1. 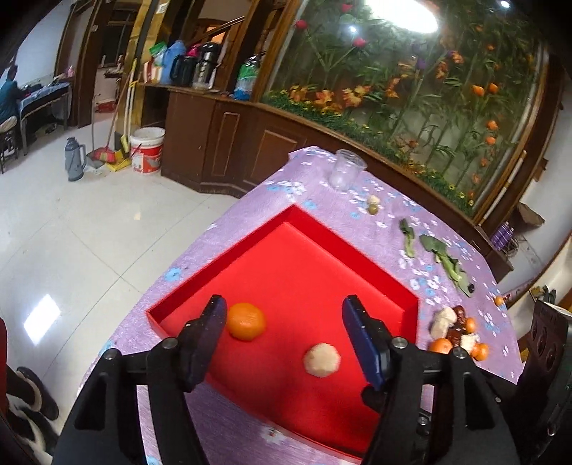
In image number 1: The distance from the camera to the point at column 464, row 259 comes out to 551 millimetres.
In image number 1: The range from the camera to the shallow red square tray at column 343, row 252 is 294 millimetres.
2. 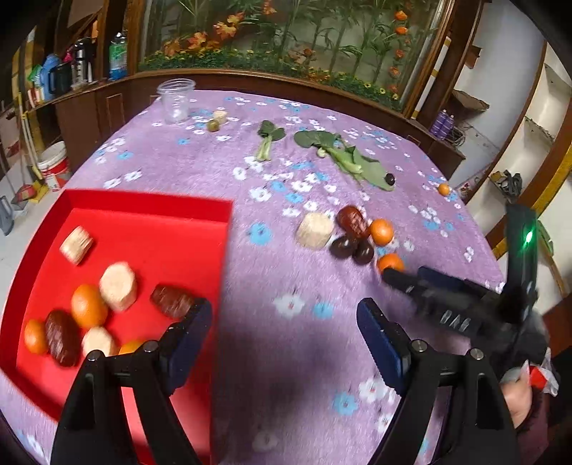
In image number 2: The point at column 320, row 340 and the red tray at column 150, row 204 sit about 215 millimetres from each other.
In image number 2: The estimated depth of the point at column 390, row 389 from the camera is 152 millimetres.
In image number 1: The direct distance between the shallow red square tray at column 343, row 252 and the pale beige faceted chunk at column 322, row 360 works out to 159 millimetres.
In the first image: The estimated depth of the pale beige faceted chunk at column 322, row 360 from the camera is 171 millimetres.
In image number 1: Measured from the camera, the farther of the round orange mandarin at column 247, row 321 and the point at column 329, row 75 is the point at column 329, row 75.
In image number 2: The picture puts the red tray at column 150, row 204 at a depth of 200 millimetres.
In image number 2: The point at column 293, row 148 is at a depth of 372 millimetres.
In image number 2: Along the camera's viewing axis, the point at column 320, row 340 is 175 millimetres out.
